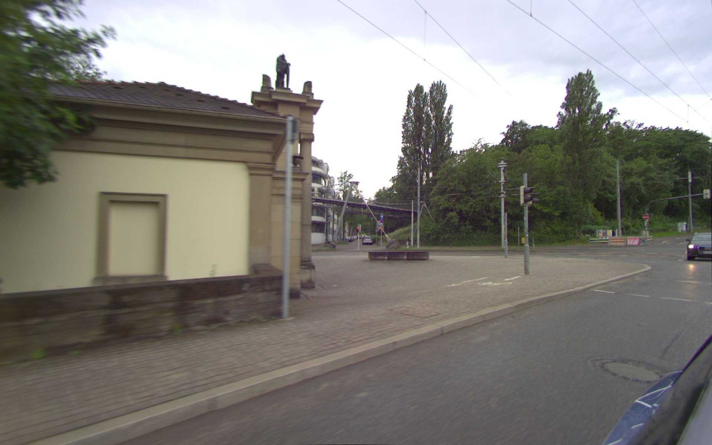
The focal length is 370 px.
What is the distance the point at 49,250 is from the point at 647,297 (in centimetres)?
1185

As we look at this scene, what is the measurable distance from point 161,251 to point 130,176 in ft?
5.09

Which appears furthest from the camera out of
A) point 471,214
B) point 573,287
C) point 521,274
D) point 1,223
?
point 471,214

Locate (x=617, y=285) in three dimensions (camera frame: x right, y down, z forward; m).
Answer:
(6.72, 1.64, 9.30)

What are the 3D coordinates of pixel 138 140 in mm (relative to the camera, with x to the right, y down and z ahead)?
(-4222, -1486, 7298)

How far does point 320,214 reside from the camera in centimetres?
6993

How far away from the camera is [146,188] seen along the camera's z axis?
24.3ft

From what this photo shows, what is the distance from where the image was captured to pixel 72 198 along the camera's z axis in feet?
23.0

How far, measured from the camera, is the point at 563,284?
900 centimetres

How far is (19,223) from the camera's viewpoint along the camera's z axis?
676 centimetres

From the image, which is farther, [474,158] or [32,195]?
[474,158]

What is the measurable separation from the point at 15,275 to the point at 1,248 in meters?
0.52

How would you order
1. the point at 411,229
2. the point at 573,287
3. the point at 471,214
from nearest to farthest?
the point at 573,287 → the point at 471,214 → the point at 411,229

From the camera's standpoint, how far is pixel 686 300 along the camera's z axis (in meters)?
7.21

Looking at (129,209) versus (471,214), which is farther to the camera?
(471,214)

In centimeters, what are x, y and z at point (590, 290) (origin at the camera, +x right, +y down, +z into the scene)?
(554, 162, 855)

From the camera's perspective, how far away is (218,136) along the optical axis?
779cm

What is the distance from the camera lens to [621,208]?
2077 inches

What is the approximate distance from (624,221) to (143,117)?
67.4m

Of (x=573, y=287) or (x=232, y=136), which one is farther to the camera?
(x=573, y=287)

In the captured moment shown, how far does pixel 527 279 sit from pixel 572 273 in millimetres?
2323

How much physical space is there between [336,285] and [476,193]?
38.8 meters

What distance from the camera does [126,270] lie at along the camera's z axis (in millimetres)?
7378
